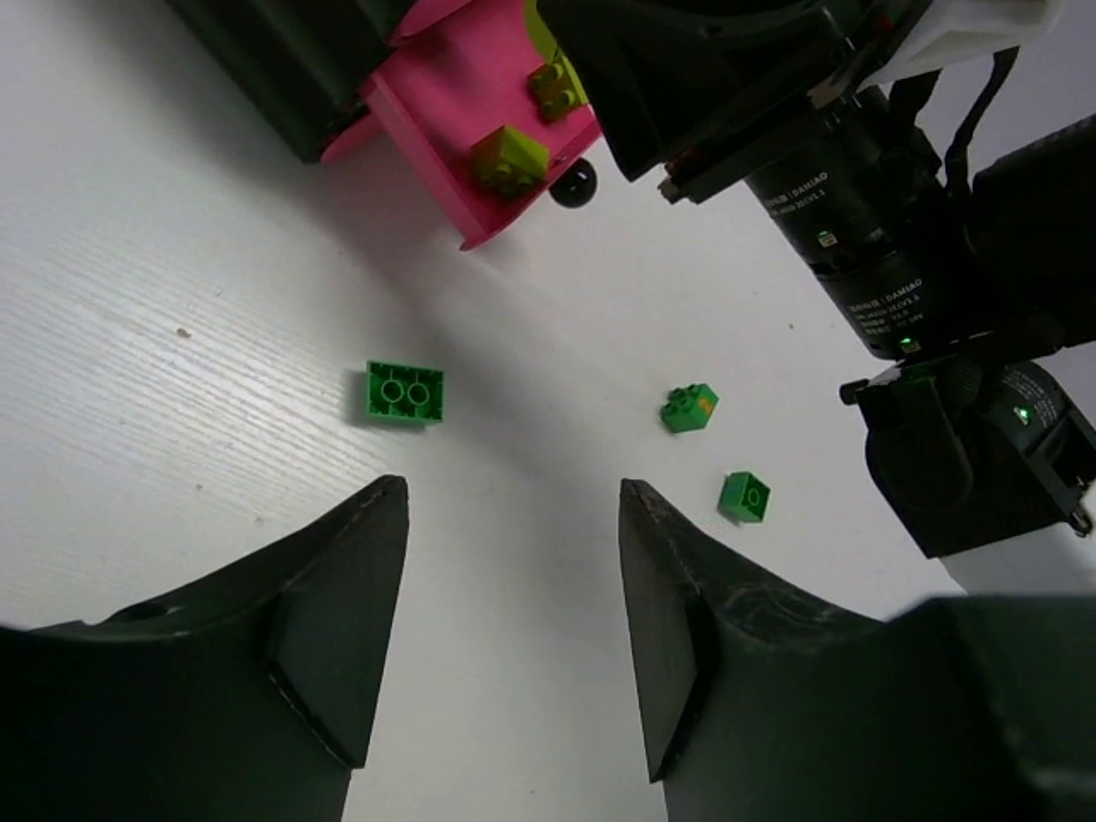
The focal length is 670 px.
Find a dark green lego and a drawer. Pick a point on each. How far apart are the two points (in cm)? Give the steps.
Dark green lego: pixel (405, 393), depth ~ 39.5 cm
Drawer: pixel (437, 120), depth ~ 36.8 cm
Difference across the image ~ 15.0 cm
Depth difference = 39.5 - 36.8 = 2.7 cm
Total distance = sqrt(difference across the image**2 + depth difference**2) = sqrt(15.0**2 + 2.7**2) = 15.2 cm
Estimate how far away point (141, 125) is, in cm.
34.9
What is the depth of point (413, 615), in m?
0.395
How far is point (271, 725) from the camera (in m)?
0.075
